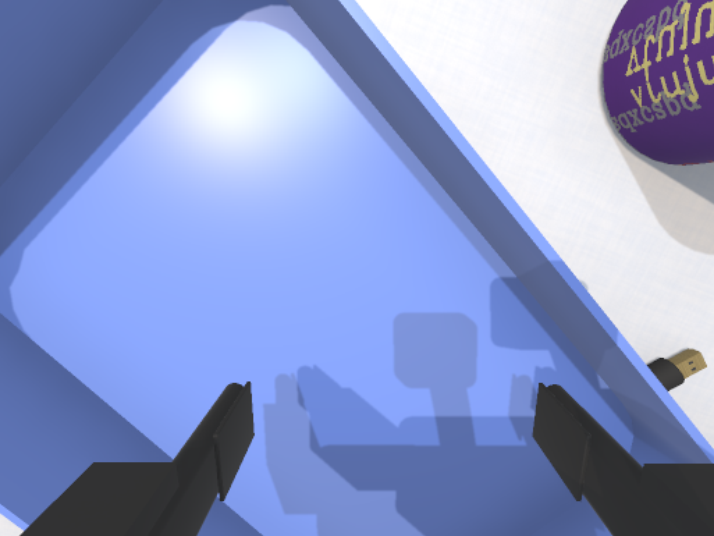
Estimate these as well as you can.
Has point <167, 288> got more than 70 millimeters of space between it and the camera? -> Yes.
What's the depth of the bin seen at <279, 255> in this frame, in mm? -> 168 millimeters.
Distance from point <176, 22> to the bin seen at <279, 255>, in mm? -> 92 millimeters.
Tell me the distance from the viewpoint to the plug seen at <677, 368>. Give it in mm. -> 163 millimeters.
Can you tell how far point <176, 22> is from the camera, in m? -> 0.155 meters.
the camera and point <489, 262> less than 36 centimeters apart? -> Yes.
